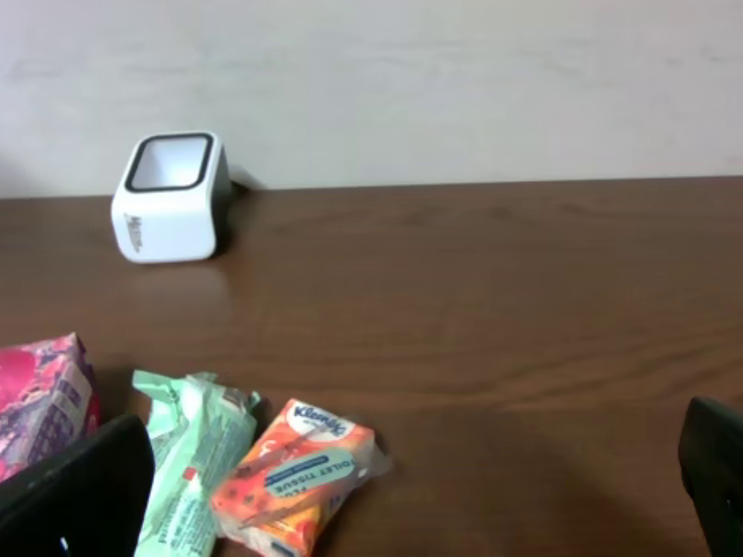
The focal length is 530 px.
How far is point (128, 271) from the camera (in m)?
0.47
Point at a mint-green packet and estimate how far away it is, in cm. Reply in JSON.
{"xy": [203, 421], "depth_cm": 26.8}
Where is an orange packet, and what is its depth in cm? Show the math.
Location: (314, 457)
Endpoints: (252, 445), (333, 512)
Span in the image = √((333 − 252)² + (512 − 445)²) = 105 px
Physical span ≈ 5.0 cm
Depth = focal length × physical span ÷ span in the image = 530 × 5.0 ÷ 105 = 25.2 cm
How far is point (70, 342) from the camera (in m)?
0.30
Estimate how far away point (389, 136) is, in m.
0.58
